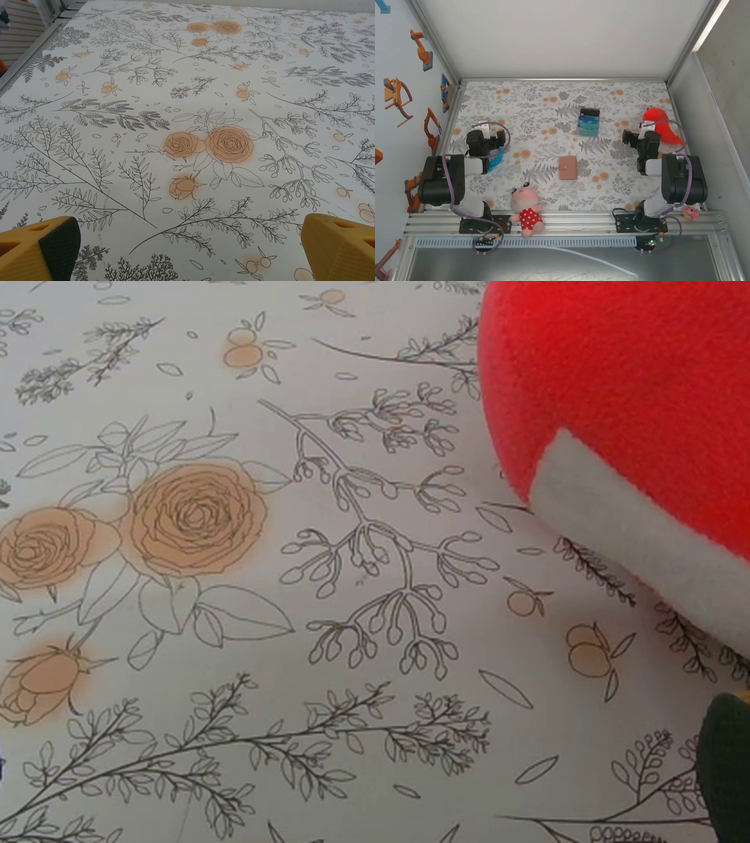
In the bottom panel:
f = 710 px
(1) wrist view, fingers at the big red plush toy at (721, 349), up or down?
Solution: Up, in the image.
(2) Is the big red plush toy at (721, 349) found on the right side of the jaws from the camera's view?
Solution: yes
